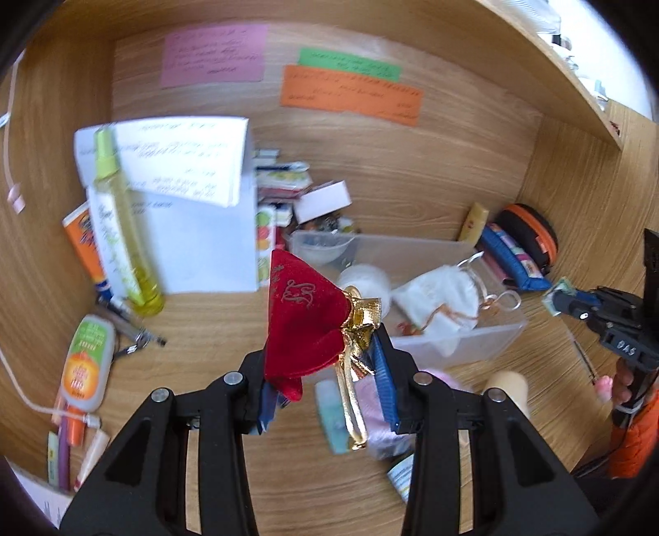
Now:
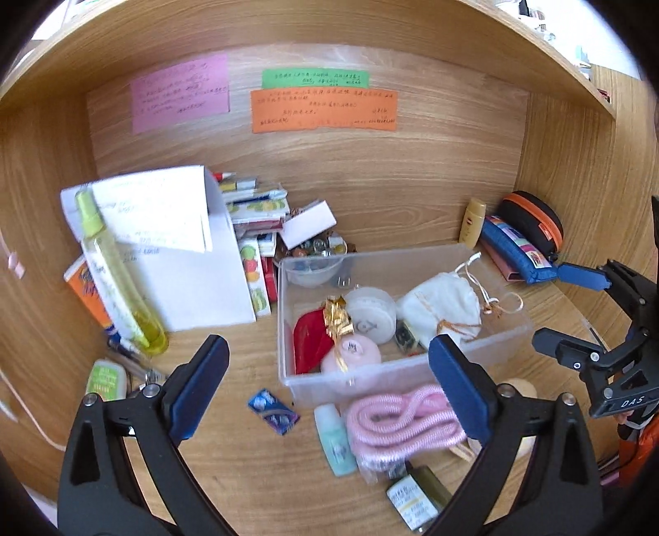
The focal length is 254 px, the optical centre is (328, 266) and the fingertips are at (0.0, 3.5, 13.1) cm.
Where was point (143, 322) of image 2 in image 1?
[142, 279]
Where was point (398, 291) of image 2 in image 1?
[400, 280]
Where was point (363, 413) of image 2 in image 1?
[367, 390]
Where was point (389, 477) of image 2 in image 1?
[394, 454]
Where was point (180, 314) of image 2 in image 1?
[179, 276]
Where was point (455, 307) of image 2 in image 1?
[456, 298]
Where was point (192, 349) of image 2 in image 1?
[189, 313]
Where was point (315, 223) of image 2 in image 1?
[330, 201]
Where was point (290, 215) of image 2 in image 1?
[306, 190]
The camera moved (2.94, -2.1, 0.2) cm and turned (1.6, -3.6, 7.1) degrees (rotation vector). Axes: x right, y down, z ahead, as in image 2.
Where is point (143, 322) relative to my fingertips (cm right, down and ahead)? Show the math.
In image 1: (142, 279)
Lens distortion: too large to triangulate
Depth by eye ≈ 23.9 cm
Right of the camera ≈ -22.2 cm
Down from the camera ≈ 6.6 cm
From the fingertips = (right, down, depth) − fingertips = (-22.2, 6.6, 23.9) − (0.0, 3.5, 13.1) = (-22.2, 3.1, 10.8) cm
Between the fingers? no
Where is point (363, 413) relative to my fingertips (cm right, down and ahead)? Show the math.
In image 1: (367, 390)
Lens distortion: large, but it has little effect on this depth
Without the rotation = (367, 390) rotated by (-1.6, 3.6, -7.1) degrees = (400, 394)
Shift in x = 400 − 363 = 37 px
Pixels from centre = 400 − 328 = 72 px
Depth = (focal length × move right − pixels from centre × move ahead) ÷ shift = (254 × 2.94 − 72 × 0.2) ÷ 37 = (746.76 − 14.4) ÷ 37 = 732.36 ÷ 37 = 19.8 cm
Right of the camera ≈ 3.1 cm
Down from the camera ≈ 13.1 cm
From the fingertips = (right, down, depth) − fingertips = (3.1, 13.1, 19.8) − (0.0, 3.5, 13.1) = (3.1, 9.6, 6.7) cm
Between the fingers? no
